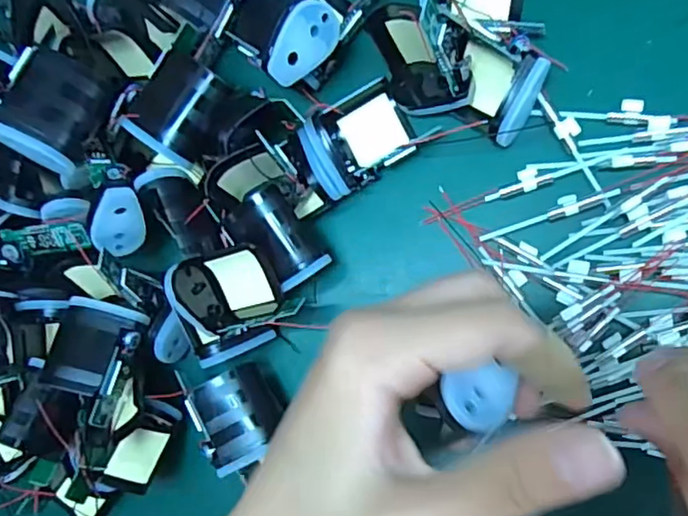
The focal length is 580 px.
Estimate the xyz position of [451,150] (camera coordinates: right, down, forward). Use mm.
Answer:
(50, -46, 268)

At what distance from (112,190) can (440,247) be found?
14.0cm

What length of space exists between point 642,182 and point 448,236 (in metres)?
0.083

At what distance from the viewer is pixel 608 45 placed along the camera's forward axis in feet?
0.824

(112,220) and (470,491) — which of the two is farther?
(112,220)

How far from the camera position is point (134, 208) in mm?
276

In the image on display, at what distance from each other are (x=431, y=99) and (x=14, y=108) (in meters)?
0.170

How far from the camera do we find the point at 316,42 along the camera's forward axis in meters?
0.266

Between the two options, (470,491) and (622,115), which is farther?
(622,115)

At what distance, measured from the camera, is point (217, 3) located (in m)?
0.292

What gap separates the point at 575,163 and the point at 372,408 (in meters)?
0.156

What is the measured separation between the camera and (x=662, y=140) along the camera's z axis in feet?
0.773

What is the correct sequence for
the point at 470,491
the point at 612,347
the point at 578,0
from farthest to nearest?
1. the point at 578,0
2. the point at 612,347
3. the point at 470,491

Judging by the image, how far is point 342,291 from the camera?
0.900ft

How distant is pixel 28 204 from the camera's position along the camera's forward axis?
30.4 cm

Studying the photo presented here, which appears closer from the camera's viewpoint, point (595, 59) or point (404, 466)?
point (404, 466)

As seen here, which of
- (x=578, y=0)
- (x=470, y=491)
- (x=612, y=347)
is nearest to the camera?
(x=470, y=491)

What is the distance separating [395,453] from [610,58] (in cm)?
19.7

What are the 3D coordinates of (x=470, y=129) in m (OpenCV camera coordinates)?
(0.058, -0.055, 0.267)

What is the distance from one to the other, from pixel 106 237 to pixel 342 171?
0.108 meters

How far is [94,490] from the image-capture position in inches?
10.93

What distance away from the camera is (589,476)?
0.389 feet

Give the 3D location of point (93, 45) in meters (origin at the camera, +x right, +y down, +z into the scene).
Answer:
(-0.110, -0.092, 0.302)
